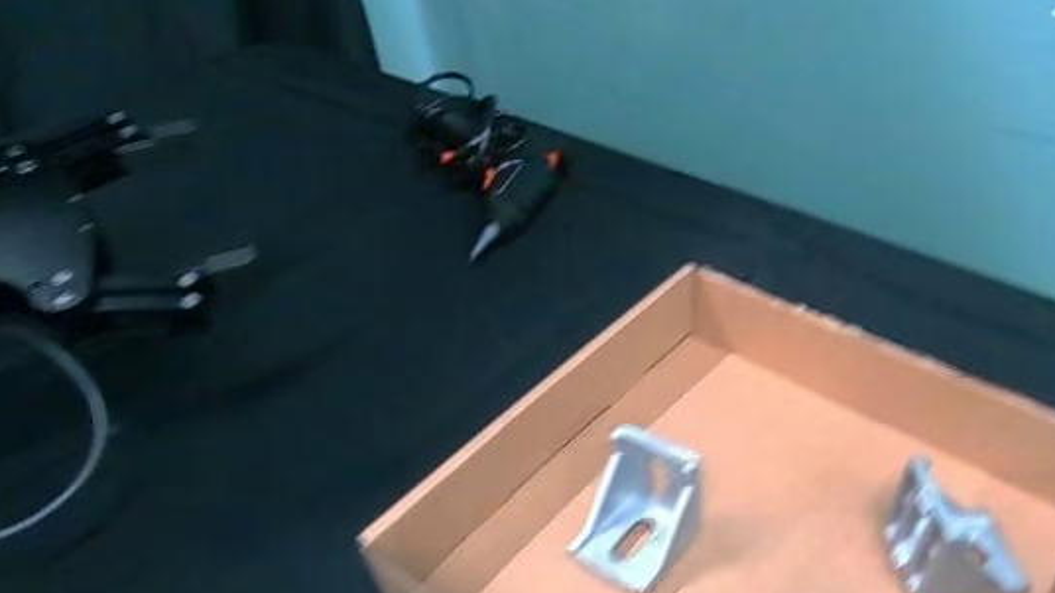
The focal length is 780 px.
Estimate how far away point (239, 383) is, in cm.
39.1
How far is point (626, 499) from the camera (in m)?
0.302
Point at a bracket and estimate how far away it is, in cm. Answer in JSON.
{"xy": [642, 525], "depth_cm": 30.5}
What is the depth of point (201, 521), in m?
0.331
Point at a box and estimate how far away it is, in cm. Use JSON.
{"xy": [804, 412], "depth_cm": 34.5}
